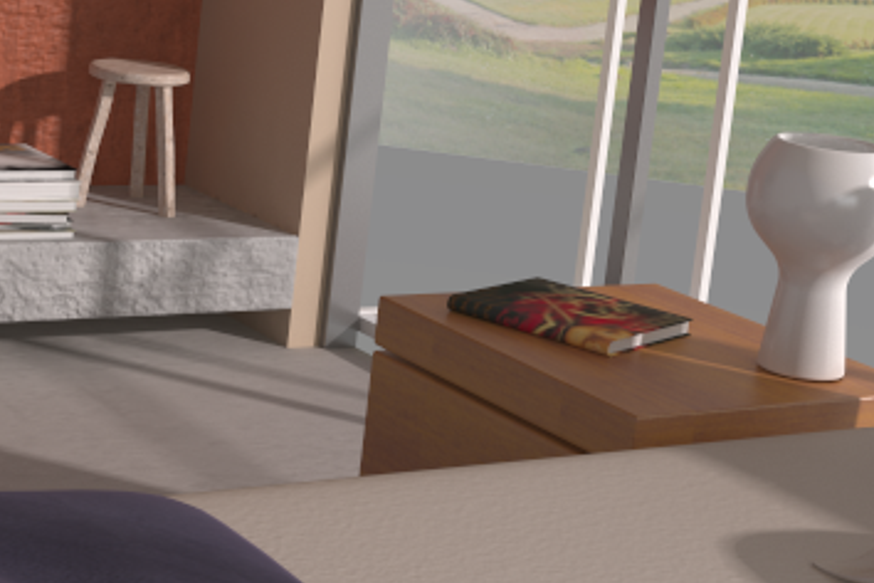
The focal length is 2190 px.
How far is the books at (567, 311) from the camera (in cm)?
334.2
